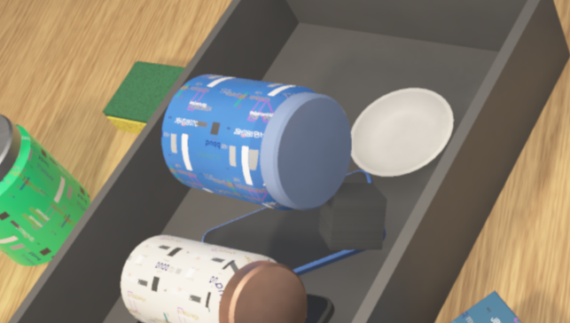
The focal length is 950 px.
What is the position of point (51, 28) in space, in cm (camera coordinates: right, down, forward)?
(-25.2, -14.3, 102.3)

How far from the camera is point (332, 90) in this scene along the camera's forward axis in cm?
78.1

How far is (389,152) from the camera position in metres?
0.712

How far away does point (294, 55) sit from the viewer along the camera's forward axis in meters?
0.827

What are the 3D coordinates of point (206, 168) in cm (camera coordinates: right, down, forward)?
(-5.2, 0.4, 62.8)

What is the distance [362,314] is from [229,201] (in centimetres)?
22.7

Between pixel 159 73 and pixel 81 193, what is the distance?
12.9 centimetres

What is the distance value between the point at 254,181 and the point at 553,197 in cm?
20.3

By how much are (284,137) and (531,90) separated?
0.191 meters

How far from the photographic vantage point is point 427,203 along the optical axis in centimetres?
58.4

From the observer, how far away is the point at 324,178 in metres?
0.619

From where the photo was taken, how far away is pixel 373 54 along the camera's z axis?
0.786 metres

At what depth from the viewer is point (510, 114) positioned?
64.3 cm

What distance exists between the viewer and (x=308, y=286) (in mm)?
676
